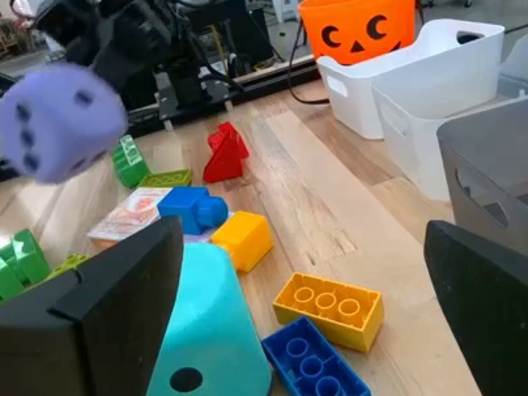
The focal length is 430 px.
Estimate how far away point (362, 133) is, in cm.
50.8
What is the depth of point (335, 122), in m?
0.577
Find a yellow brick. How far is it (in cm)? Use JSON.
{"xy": [243, 234], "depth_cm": 34.6}
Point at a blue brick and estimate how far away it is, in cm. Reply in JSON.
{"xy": [315, 374], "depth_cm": 22.8}
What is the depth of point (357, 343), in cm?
25.4
